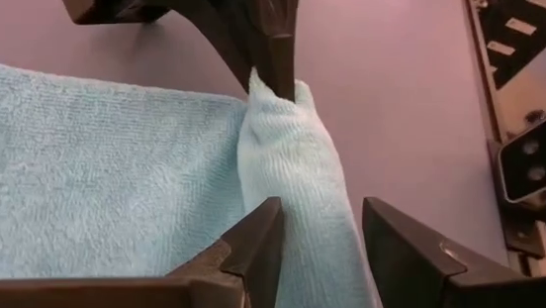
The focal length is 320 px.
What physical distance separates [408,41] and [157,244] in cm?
27.0

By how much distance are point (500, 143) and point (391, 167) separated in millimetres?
106

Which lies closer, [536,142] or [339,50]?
[536,142]

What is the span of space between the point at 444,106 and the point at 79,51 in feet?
0.844

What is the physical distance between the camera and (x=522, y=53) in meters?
0.628

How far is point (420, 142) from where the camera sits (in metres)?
0.215

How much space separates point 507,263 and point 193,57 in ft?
0.754

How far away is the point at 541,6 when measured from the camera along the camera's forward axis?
553 mm

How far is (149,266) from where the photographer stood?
0.133 meters

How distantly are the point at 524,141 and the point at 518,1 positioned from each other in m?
0.542

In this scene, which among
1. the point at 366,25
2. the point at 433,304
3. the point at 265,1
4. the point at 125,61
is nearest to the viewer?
the point at 433,304

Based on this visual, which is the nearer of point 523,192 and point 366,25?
point 523,192

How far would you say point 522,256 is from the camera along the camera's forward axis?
17.6 centimetres

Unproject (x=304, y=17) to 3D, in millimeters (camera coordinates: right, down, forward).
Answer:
(27, -118, 276)

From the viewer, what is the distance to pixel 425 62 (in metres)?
0.274

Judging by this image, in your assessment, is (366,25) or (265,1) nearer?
(265,1)

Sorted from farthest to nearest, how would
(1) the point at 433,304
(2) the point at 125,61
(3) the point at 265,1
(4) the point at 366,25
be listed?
(4) the point at 366,25, (2) the point at 125,61, (3) the point at 265,1, (1) the point at 433,304

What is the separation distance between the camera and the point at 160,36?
223 millimetres

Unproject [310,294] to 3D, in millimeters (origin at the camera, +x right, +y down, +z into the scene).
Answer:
(12, 46, 103)

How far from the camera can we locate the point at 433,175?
0.654 ft

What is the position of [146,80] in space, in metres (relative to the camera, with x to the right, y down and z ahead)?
(-0.076, -0.044, 0.197)

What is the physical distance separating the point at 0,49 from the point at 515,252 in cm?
32.0

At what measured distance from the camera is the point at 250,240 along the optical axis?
0.074 metres
